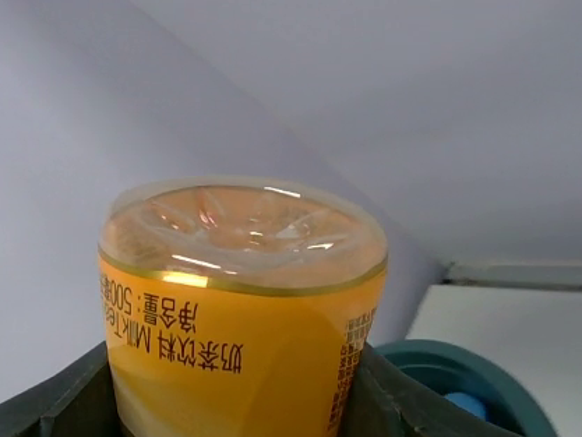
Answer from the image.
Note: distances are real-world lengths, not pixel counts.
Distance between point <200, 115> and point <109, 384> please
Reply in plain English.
Looks like 50.7 centimetres.
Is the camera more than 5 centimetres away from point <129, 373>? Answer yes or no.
yes
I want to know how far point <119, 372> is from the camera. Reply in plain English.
Roughly 10.4 centimetres.
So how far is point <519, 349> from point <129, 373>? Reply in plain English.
Close to 56.1 centimetres.
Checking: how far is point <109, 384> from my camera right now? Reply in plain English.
The depth is 11.0 centimetres.
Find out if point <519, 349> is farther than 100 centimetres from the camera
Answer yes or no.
no
